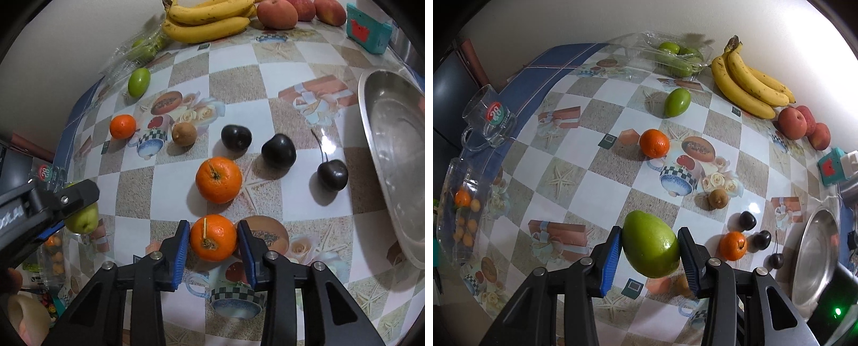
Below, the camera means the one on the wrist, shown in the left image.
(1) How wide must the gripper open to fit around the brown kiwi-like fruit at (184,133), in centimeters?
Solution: 2.6 cm.
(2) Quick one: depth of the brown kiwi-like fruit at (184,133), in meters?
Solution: 0.151 m.
